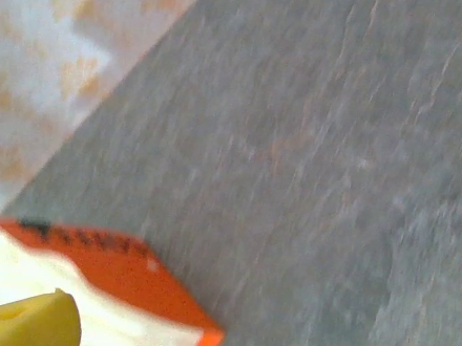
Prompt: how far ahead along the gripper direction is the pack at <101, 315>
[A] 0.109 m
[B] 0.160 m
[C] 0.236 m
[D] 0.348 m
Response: A

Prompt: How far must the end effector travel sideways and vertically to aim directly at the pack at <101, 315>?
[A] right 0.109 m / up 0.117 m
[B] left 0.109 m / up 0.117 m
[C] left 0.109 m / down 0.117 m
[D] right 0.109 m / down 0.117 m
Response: C

